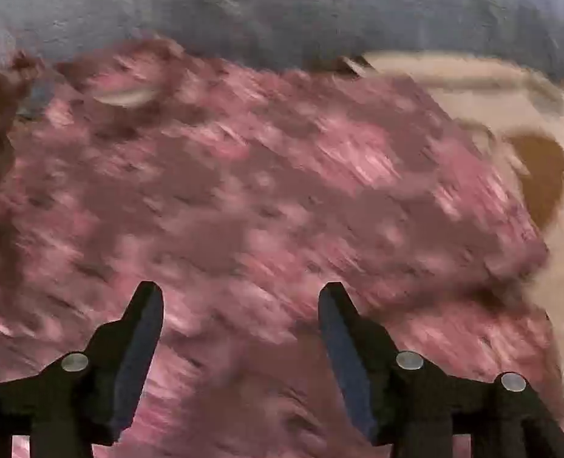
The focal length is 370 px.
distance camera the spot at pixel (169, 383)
About 12.5 centimeters.

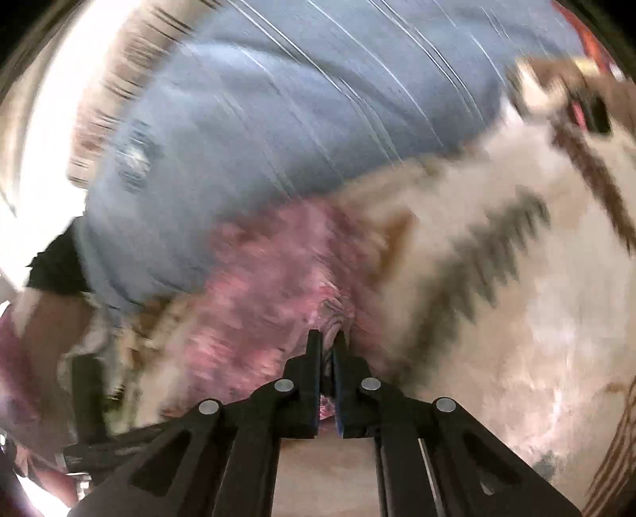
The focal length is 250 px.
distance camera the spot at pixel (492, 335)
About 12.2 centimeters.

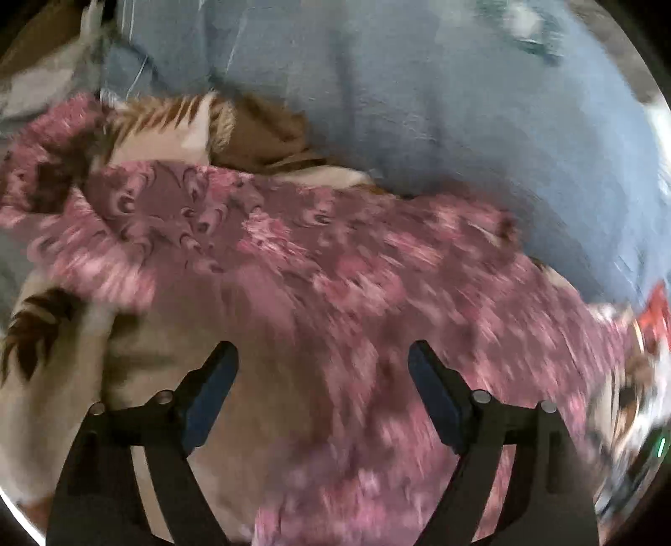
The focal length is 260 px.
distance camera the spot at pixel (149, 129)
About 14.5 centimeters.

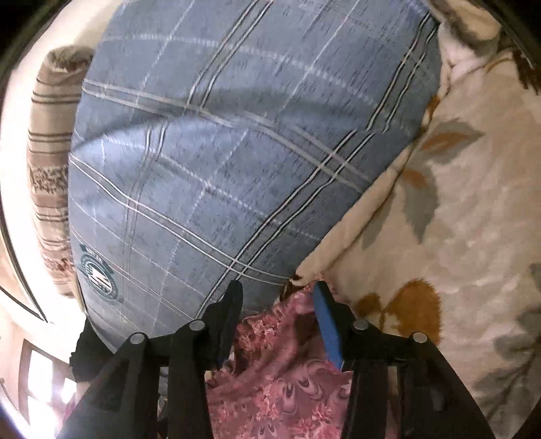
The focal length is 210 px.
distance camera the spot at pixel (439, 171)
About 12.2 centimeters.

